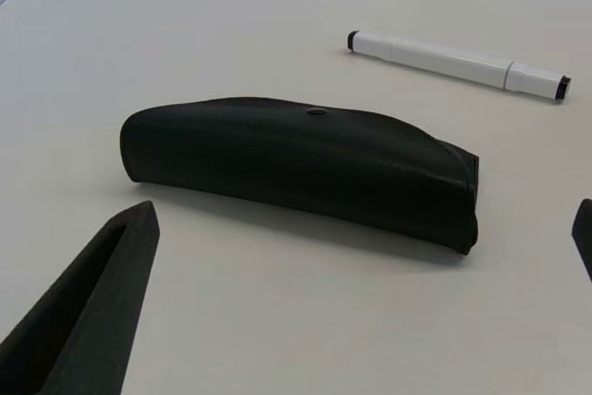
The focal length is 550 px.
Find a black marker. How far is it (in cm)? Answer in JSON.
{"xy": [458, 65], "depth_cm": 36.5}
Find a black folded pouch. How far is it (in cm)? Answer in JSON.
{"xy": [302, 164], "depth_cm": 25.3}
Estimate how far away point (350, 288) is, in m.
0.239
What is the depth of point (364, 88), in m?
0.370
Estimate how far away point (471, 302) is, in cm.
23.0
